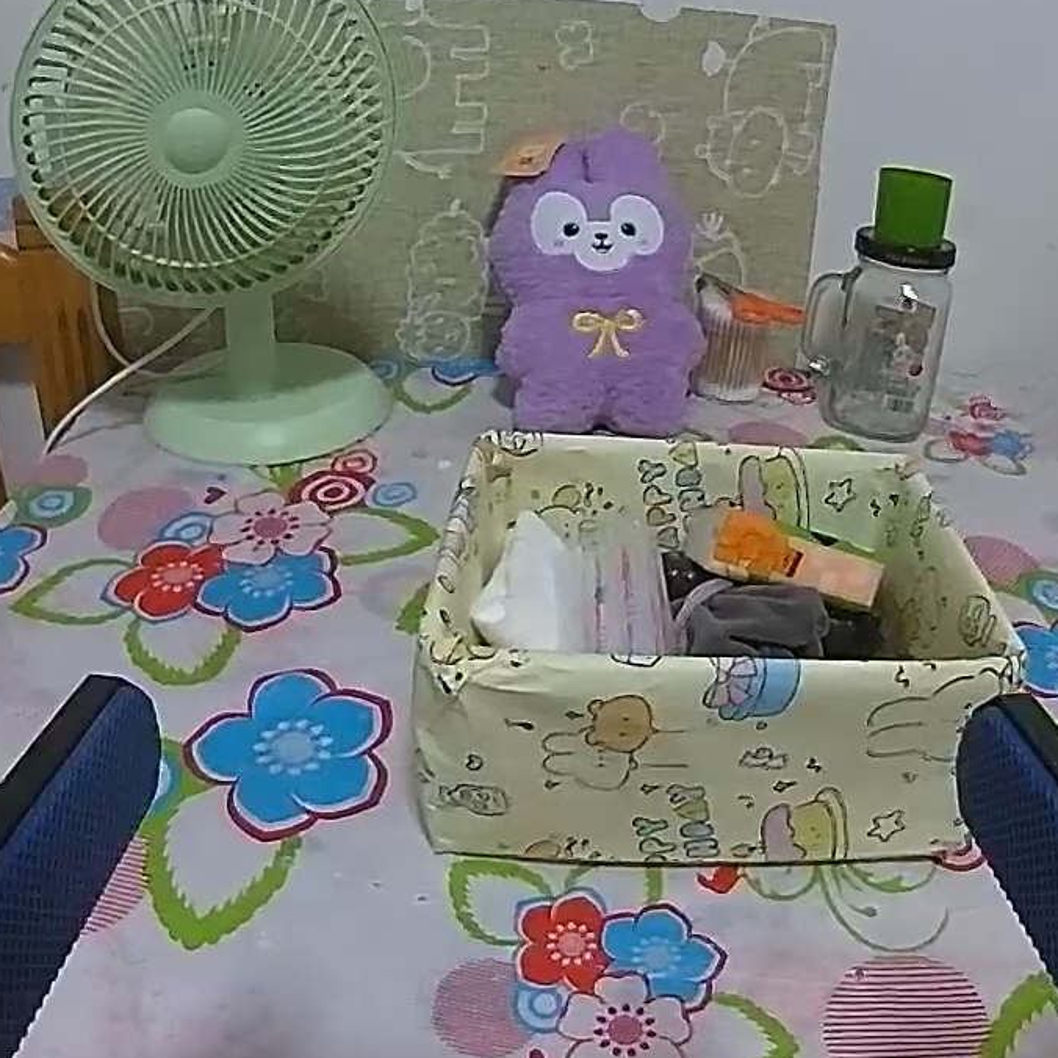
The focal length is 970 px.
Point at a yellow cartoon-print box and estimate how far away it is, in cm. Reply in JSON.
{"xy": [539, 753], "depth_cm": 28.4}
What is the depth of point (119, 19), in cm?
43.5
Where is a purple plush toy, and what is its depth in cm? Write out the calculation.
Pixel: (590, 244)
Opposite edges: (504, 292), (689, 278)
Size in pixels = √((689 - 504)² + (292 - 278)²) = 186 px
Actual size ≈ 12.7 cm
Distance from the camera = focal length × actual size / size in pixels = 970 × 12.7 / 186 = 66.2 cm
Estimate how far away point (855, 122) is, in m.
0.71
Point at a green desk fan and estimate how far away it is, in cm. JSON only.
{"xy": [208, 89], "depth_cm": 45.1}
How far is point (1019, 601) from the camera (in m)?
0.47
